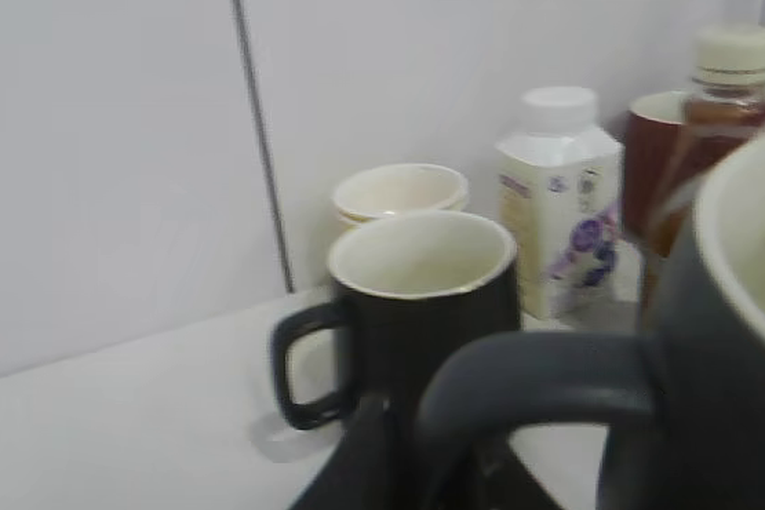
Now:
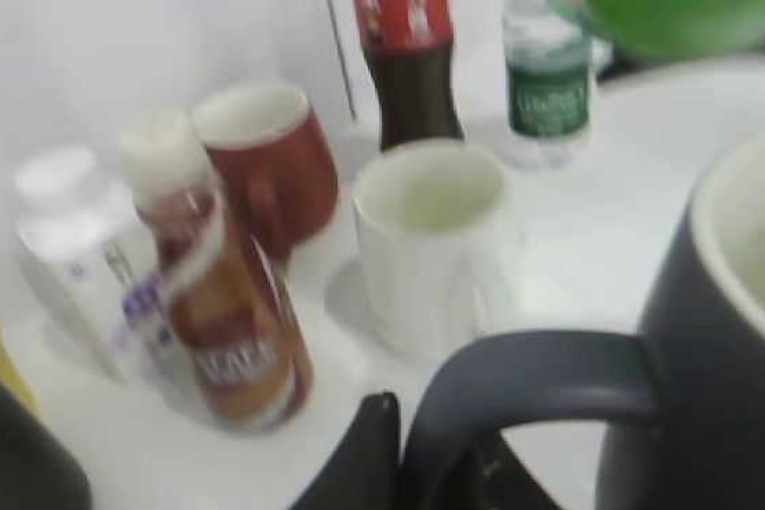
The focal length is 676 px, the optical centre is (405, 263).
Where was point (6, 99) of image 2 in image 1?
[493, 52]
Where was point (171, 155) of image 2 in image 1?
[756, 51]
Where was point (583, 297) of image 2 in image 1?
out of view
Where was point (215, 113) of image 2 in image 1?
[651, 106]
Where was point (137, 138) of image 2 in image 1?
[722, 34]
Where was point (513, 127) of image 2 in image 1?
out of view
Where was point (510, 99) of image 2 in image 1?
out of view
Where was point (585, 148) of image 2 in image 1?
out of view
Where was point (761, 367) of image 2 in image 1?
on the gripper
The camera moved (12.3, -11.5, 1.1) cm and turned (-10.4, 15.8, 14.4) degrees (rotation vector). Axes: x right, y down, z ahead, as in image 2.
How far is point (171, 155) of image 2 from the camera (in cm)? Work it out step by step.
Same point in image 1: (756, 51)
Lens distortion: small
Corrected for the turn = (756, 51) rotated by (10.4, -15.8, -14.4) degrees = (488, -126)
Parallax in x = 488 - 171 = 317 px
Pixels from centre = 488 - 405 = 83 px
Depth = (focal length * move right - pixels from centre * move ahead) / parallax = (676 * 12.3 - 83 * 1.1) / 317 = (8314.8 - 91.3) / 317 = 8223.5 / 317 = 25.9 cm
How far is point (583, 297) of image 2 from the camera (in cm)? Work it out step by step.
Same point in image 1: out of view, so can't triangulate
Estimated depth ~ 39.4 cm
